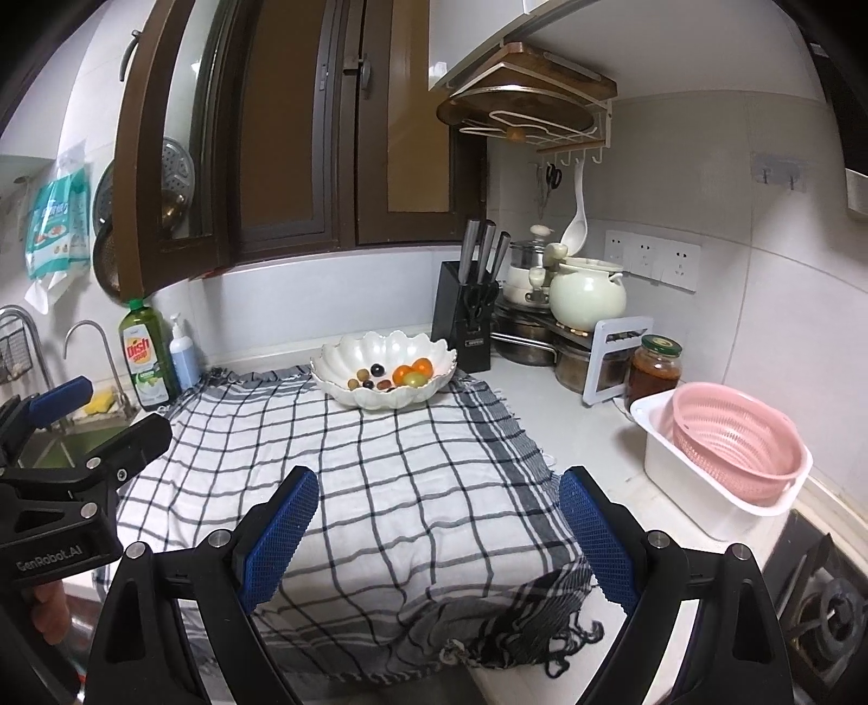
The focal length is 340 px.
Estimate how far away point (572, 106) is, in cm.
41.7
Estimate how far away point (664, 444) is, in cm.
33.6
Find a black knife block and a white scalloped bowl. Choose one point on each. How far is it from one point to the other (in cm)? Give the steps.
Black knife block: at (468, 334), depth ≈ 69.9 cm
White scalloped bowl: at (336, 365), depth ≈ 68.6 cm
Gap in the image plane ≈ 28.7 cm
Depth gap = 69.9 - 68.6 = 1.3 cm
Straight-line distance = √(gap in the image plane² + depth gap²) = √(28.7² + 1.3²) = 28.7 cm
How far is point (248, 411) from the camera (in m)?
0.570
